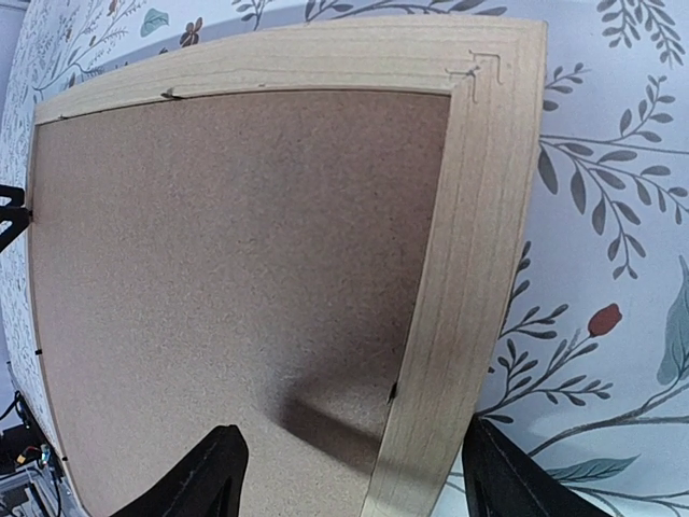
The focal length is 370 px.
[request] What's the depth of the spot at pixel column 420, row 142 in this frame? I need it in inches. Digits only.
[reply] 2.9
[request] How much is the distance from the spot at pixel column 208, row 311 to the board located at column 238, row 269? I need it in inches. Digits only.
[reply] 0.8
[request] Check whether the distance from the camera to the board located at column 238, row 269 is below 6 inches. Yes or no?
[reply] yes
